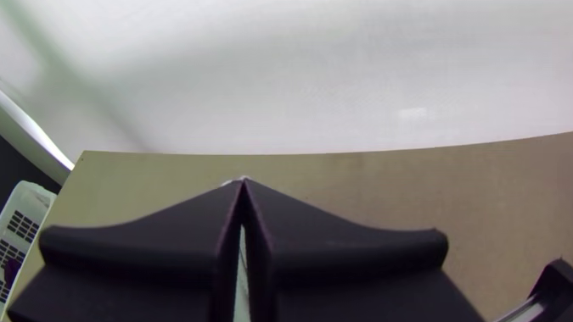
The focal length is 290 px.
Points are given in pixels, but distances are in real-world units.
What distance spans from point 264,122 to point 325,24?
18.9 centimetres

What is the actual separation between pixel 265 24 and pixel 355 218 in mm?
219

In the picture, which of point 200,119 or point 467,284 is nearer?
point 467,284

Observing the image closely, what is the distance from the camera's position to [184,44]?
0.332 meters

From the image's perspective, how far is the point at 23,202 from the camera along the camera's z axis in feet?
2.226

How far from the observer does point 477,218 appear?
0.220 metres

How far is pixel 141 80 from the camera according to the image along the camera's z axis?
410 millimetres

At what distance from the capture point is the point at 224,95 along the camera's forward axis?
0.400 meters

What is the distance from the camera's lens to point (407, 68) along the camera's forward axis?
28.9 cm

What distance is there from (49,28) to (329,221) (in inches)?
21.10

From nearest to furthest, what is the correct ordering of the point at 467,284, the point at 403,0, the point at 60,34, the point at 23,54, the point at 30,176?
1. the point at 467,284
2. the point at 403,0
3. the point at 60,34
4. the point at 23,54
5. the point at 30,176

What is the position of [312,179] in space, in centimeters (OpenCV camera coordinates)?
(2.9, 2.0, 31.5)

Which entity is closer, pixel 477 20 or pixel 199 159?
pixel 477 20

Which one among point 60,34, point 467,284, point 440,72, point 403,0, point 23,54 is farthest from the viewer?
point 23,54

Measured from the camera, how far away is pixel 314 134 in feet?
1.373

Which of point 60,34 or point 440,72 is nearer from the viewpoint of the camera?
point 440,72

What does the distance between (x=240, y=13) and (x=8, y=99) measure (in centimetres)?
92.9

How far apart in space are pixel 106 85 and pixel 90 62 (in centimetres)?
5.5

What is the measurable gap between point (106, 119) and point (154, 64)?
0.252m

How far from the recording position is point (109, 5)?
0.288m

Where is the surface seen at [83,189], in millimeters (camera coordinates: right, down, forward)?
(-396, 73, 478)

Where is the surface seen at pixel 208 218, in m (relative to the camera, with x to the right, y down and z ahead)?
(-0.017, 0.013, 0.062)

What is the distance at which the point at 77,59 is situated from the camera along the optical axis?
0.391 m
